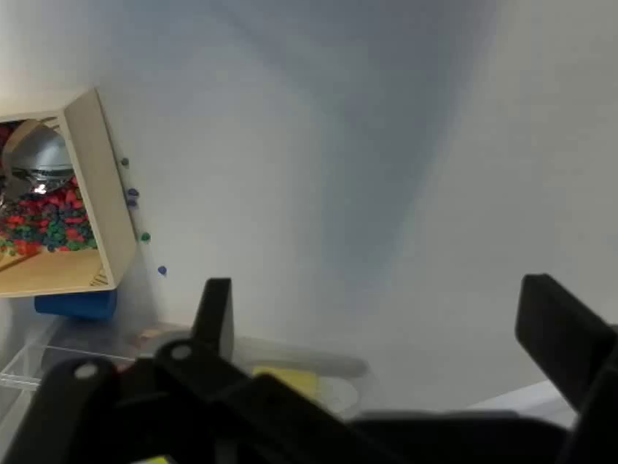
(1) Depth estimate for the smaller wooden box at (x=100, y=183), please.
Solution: 366mm
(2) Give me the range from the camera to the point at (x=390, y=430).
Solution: 94mm
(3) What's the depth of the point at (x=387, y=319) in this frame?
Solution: 487mm
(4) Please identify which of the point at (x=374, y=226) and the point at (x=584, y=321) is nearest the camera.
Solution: the point at (x=584, y=321)
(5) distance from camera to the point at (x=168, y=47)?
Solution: 360mm
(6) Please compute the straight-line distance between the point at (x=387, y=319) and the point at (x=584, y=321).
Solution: 359mm
